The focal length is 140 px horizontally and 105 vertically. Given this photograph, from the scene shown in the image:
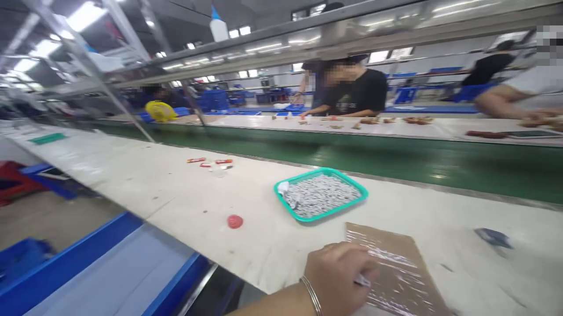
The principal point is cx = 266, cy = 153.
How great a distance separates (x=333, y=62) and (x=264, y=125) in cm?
79.8

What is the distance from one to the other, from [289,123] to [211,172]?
2.758 feet

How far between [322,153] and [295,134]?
366mm

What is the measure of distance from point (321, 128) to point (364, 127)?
0.244 meters

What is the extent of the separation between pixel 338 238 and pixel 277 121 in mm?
1125

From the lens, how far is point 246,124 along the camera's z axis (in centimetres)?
132.7

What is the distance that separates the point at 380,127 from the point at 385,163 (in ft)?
2.330

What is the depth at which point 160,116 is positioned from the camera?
5.152 feet

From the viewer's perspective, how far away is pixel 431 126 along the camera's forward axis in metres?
0.804

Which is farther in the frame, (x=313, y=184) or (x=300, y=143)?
(x=300, y=143)

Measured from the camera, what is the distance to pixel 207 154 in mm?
716

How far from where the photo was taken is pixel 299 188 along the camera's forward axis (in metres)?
0.405

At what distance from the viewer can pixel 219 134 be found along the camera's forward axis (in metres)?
1.221

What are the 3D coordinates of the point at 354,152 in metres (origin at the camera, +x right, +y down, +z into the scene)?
(0.713, -0.016, 1.118)

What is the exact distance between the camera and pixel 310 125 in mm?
1000

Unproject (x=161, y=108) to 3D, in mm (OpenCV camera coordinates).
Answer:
(-1174, -678, 1540)

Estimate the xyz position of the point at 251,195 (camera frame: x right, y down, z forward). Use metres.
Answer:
(-0.047, 0.174, 0.437)

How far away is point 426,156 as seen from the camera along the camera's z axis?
1.358 m

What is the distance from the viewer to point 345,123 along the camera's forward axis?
3.000ft
